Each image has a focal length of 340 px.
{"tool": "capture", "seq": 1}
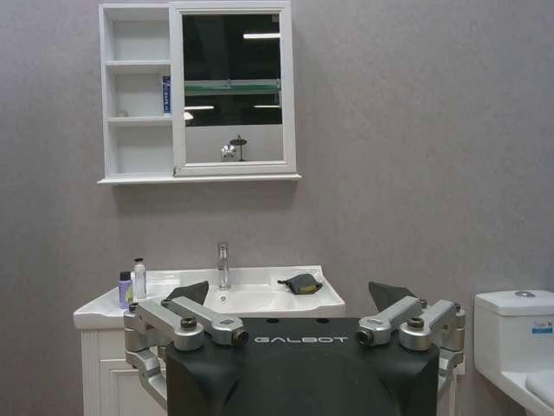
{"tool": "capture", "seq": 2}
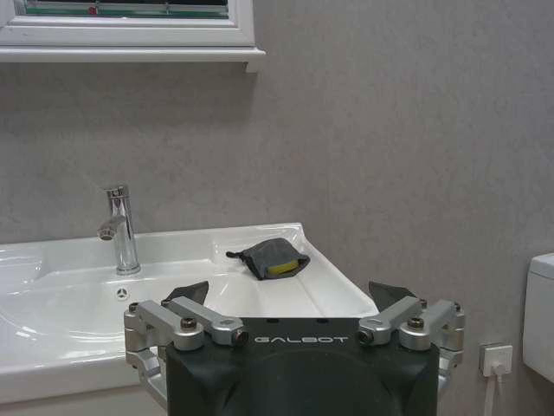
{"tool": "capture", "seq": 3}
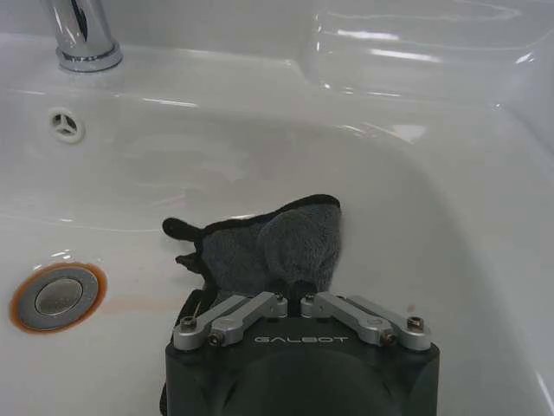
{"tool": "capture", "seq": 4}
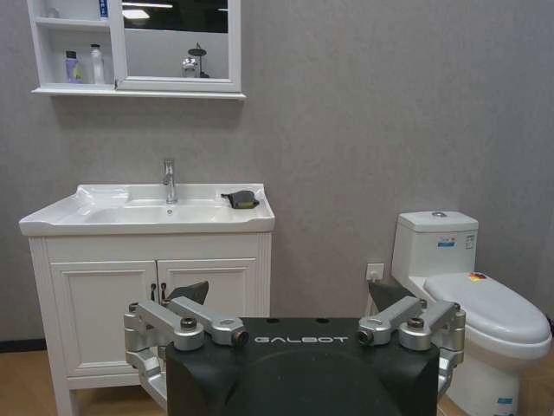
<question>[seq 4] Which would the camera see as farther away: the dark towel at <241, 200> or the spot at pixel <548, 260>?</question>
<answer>The spot at pixel <548, 260></answer>
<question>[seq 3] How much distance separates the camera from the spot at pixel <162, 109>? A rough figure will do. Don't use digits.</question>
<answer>Twenty-six centimetres</answer>
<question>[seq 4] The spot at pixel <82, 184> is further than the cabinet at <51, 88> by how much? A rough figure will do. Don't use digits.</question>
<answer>Twenty centimetres</answer>
